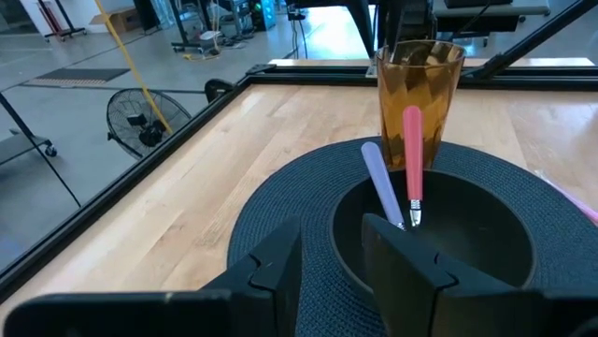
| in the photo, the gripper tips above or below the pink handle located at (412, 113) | below |
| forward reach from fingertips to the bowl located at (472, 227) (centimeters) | 14.0 |
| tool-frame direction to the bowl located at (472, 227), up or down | down |
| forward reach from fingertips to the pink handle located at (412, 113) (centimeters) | 20.6 |
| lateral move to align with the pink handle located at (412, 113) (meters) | 0.100 right |
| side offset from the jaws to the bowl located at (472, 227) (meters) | 0.143 right |
